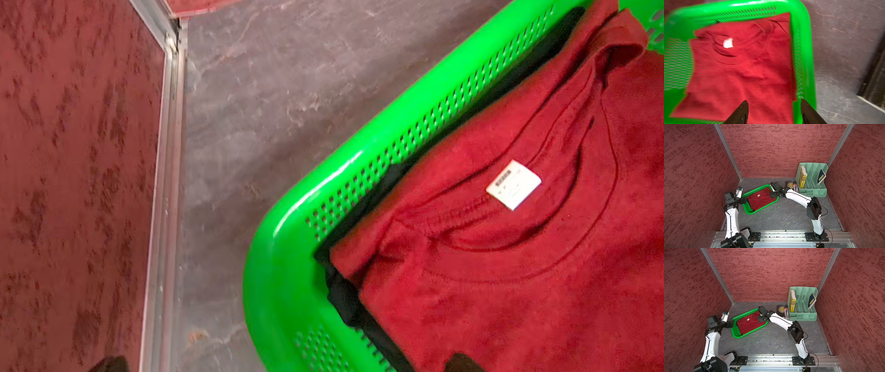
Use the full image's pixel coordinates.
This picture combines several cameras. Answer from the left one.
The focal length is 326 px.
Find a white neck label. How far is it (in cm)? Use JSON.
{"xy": [513, 185], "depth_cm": 22.0}
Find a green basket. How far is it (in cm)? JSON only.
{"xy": [276, 299], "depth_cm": 20.2}
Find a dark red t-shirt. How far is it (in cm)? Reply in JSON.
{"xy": [577, 299], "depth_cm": 19.7}
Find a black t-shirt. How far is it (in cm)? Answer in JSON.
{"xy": [346, 299], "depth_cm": 23.5}
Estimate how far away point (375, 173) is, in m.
0.241
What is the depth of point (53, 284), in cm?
26.2
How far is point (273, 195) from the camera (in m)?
0.332
